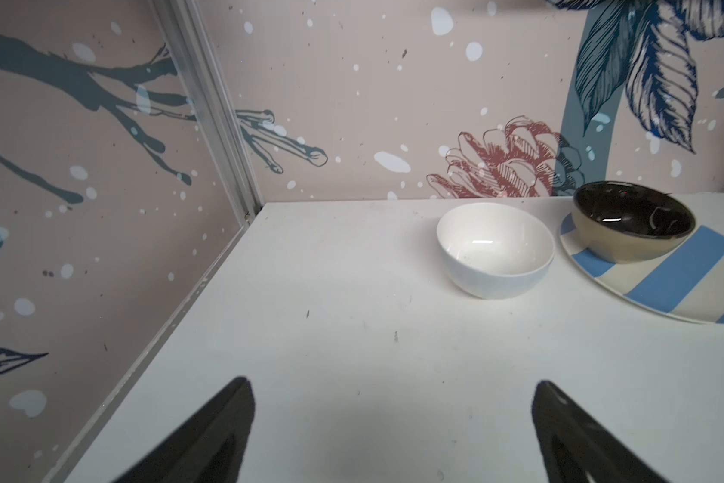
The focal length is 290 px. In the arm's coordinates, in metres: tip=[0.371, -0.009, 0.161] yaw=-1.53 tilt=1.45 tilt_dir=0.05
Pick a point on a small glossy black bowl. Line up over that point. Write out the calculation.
Small glossy black bowl: at (636, 221)
Spot straight below the gripper: below the image
Gap right in the image ≈ 0.290 m
Gap up in the image ≈ 0.245 m
Image right, in the arm's axes = (cos(yaw), sin(yaw)) = (cos(-1.53), sin(-1.53)) = (0.041, -0.999)
Image up, in the arm's axes = (-sin(yaw), cos(yaw)) = (0.999, 0.041)
Move = gap right · image right + gap up · image up = 0.290 · (0.041, -0.999) + 0.245 · (0.999, 0.041) = (0.257, -0.280) m
New position = tip + move = (0.371, -0.009) + (0.257, -0.280) = (0.628, -0.289) m
Distance to move = √(0.257² + (-0.280)²) = 0.380 m
Lined up already (within 0.02 m)? 0.380 ≥ 0.02, so no
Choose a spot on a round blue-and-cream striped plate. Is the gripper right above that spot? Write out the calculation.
Round blue-and-cream striped plate: at (707, 282)
Spot straight below the gripper: below the image
Gap right in the image ≈ 0.336 m
Gap up in the image ≈ 0.179 m
Image right, in the arm's axes = (cos(yaw), sin(yaw)) = (cos(-1.53), sin(-1.53)) = (0.041, -0.999)
Image up, in the arm's axes = (-sin(yaw), cos(yaw)) = (0.999, 0.041)
Move = gap right · image right + gap up · image up = 0.336 · (0.041, -0.999) + 0.179 · (0.999, 0.041) = (0.193, -0.328) m
New position = tip + move = (0.371, -0.009) + (0.193, -0.328) = (0.564, -0.337) m
Distance to move = √(0.193² + (-0.328)²) = 0.381 m
Lined up (within 0.02 m)? 0.381 ≥ 0.02, so no
